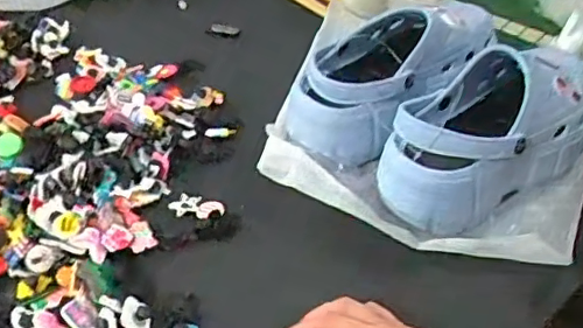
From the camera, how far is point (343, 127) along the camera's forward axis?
606mm

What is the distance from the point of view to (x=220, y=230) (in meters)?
0.560

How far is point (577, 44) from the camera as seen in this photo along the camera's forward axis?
1.004m

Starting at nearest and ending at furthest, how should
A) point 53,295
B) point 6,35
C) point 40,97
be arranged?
point 53,295, point 40,97, point 6,35

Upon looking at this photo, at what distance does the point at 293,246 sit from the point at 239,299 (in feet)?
0.214

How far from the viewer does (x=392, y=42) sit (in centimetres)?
75.0

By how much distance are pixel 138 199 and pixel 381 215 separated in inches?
8.40

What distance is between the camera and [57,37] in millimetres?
785

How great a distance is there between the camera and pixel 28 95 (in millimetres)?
703

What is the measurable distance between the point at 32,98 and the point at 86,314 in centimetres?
31.1

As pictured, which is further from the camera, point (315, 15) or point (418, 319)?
point (315, 15)

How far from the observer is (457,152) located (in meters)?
0.535

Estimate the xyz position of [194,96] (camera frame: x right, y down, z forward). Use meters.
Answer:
(-0.103, -0.072, 0.697)

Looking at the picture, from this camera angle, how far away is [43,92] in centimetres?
70.8

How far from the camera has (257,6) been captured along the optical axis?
34.13 inches

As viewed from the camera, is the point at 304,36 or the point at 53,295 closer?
the point at 53,295

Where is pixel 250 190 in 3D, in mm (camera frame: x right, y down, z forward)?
(-38, 24, 595)

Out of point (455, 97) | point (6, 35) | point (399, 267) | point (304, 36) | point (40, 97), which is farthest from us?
point (304, 36)

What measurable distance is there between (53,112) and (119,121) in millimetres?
80

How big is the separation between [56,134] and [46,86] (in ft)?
0.379

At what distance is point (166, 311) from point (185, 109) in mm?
253

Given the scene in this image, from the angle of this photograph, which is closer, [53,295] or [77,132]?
[53,295]

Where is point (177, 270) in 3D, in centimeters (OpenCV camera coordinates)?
(-9.1, 8.5, 52.7)
